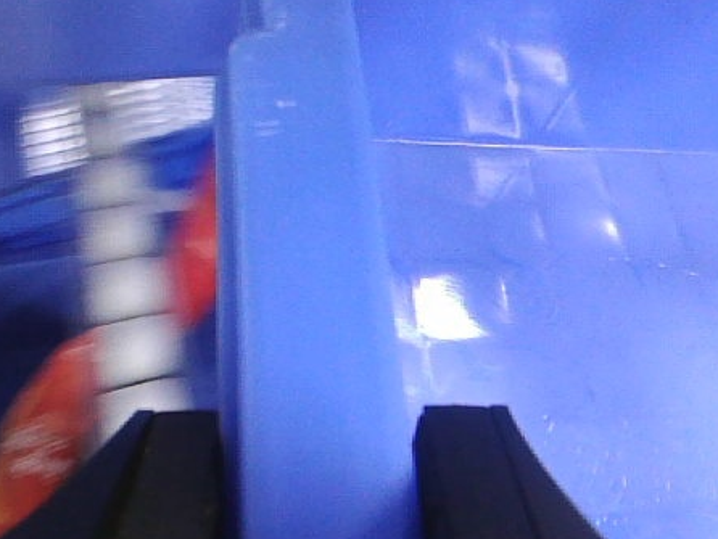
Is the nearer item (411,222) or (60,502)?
(60,502)

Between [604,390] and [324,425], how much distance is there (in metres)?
0.232

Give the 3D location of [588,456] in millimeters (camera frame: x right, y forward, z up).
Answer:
(81, 296, -66)

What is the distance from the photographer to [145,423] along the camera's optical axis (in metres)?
0.104

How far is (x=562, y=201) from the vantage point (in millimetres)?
333

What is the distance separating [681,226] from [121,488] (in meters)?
0.300

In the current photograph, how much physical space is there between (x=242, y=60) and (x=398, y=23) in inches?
6.32

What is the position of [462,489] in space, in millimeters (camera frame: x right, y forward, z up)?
(11, 89, -24)

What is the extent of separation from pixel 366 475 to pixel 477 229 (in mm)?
237

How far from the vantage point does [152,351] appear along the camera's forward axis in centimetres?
36.7

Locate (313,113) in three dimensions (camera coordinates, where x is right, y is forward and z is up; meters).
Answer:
(-0.007, 0.116, 0.023)

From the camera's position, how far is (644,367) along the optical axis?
31.3 cm

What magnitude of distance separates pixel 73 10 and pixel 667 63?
26.8cm

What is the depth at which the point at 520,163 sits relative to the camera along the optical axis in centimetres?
33.5

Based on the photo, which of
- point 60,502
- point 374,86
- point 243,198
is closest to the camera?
point 60,502

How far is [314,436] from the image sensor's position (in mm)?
95

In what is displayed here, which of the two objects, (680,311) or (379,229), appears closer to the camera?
(379,229)

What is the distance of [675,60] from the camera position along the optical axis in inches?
11.70

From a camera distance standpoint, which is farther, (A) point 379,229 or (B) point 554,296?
(B) point 554,296

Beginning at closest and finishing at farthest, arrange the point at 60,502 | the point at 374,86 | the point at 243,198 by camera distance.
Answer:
the point at 60,502
the point at 243,198
the point at 374,86

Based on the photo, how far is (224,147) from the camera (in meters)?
0.116

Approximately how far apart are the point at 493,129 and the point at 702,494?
0.506ft

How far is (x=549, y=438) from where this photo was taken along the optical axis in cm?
29.5
